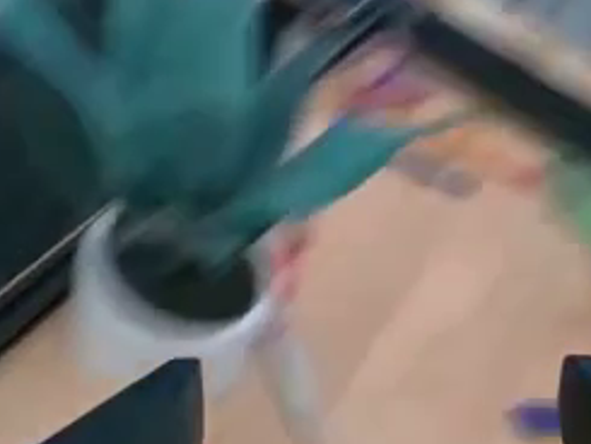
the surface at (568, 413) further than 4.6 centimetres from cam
yep
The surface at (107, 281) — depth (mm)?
Roughly 376 millimetres.
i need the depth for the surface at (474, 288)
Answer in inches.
It's 21.4 inches away.
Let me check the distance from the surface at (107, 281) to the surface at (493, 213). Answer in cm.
Approximately 33.4 centimetres.
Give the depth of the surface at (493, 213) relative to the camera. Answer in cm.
The depth is 60.2 centimetres.
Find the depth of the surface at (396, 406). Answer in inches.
It's 18.2 inches away.
